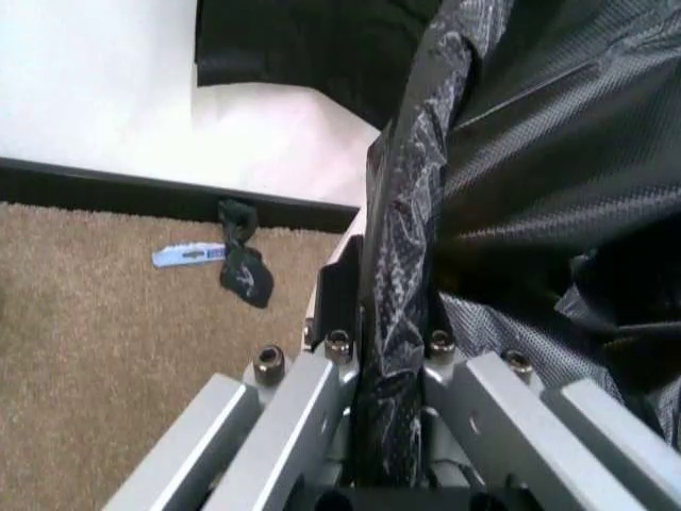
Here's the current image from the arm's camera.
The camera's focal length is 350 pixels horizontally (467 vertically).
Measured from the camera, the garbage bag at (531, 161) is 0.121m away.
Between the garbage bag at (531, 161) and the surface at (604, 120), the distance is 0.025m.
Of the surface at (435, 429) and the surface at (591, 65), the one sitting further away is the surface at (591, 65).
The distance of the surface at (429, 402) from the surface at (282, 142) is about 0.458m.
The straight-line distance between the surface at (591, 65) and the surface at (435, 429) is 0.103m.
